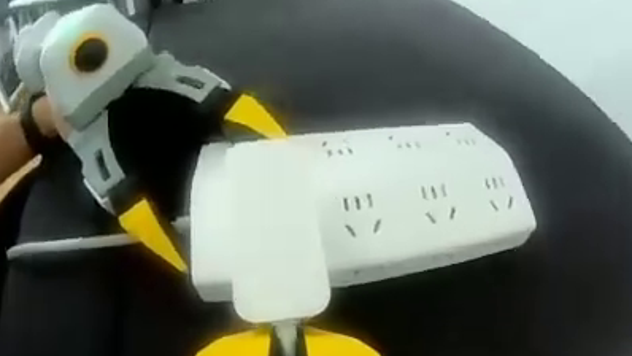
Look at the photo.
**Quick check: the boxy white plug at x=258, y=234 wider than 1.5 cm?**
Yes.

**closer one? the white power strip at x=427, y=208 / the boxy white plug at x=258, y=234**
The boxy white plug.

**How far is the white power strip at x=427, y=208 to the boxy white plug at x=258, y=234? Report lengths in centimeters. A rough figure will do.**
10 cm.

